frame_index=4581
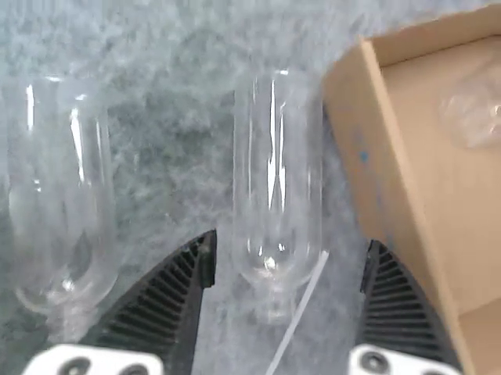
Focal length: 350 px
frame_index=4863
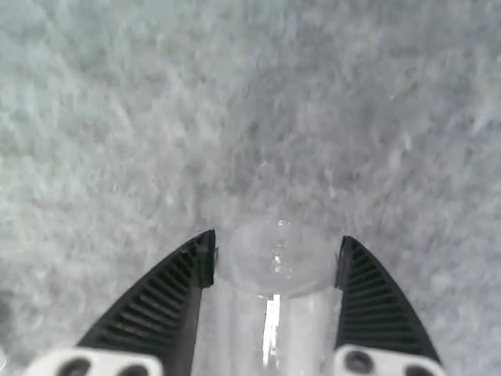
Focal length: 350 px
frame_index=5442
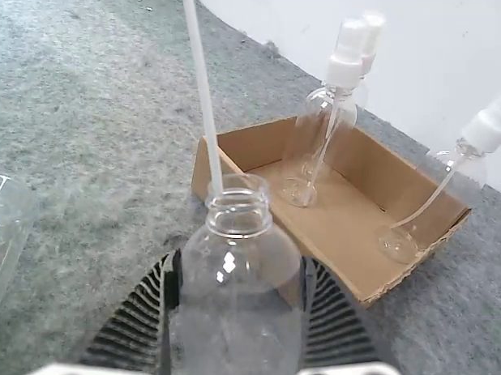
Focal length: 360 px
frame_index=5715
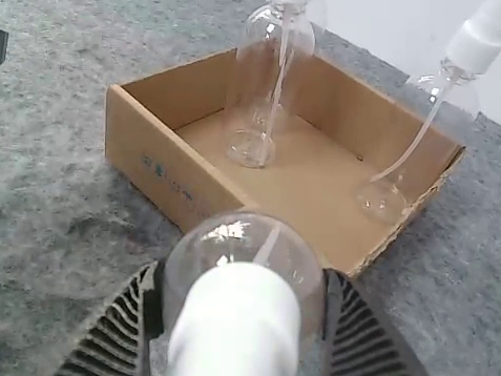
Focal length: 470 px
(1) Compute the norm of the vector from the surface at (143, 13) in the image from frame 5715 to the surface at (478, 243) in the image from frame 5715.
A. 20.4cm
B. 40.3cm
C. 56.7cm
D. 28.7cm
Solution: B.
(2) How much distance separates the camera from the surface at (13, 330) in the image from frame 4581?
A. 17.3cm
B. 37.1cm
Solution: A.
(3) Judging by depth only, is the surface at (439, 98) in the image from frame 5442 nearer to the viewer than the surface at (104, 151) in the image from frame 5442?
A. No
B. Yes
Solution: A.
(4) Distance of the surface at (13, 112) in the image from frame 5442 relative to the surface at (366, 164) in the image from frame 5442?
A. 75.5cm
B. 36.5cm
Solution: B.
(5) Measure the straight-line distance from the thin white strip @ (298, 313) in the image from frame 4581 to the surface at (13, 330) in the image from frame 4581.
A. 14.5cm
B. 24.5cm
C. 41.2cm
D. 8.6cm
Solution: A.
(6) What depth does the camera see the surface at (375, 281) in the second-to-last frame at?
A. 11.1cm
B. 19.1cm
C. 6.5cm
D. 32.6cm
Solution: D.
